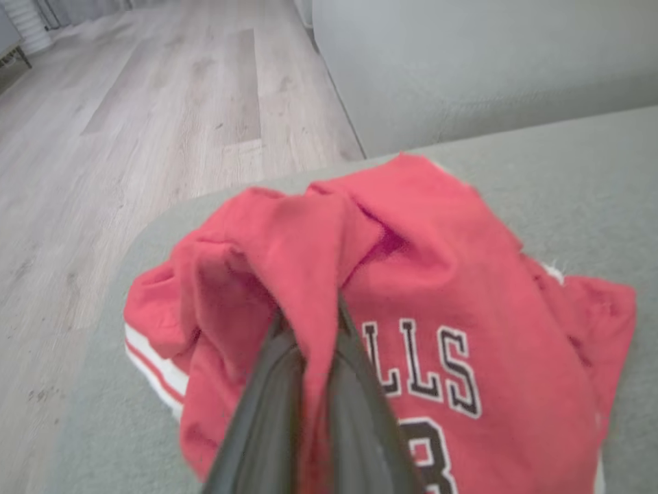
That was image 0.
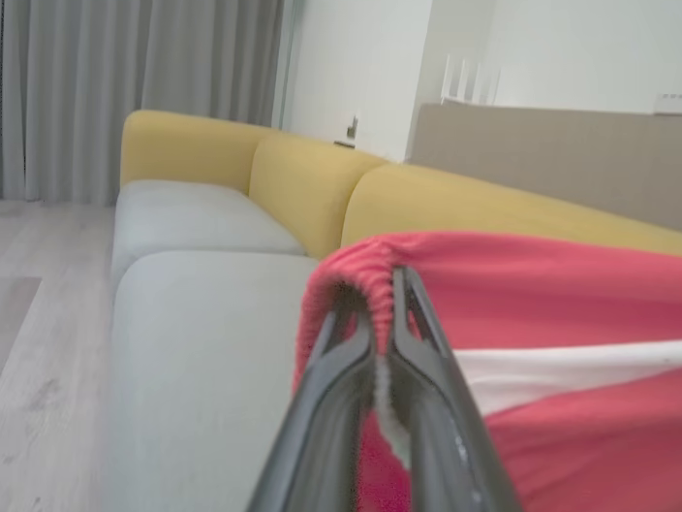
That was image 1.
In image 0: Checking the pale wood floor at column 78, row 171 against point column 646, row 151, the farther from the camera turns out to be the pale wood floor at column 78, row 171.
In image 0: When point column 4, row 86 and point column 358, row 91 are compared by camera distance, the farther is point column 4, row 86.
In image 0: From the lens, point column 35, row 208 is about 100 centimetres away.
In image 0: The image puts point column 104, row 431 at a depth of 20 centimetres.
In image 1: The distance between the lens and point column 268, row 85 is 338 centimetres.
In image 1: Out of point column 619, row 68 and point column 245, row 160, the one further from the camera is point column 245, row 160.
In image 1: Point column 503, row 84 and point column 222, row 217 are 114 centimetres apart.
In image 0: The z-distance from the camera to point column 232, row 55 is 164 centimetres.
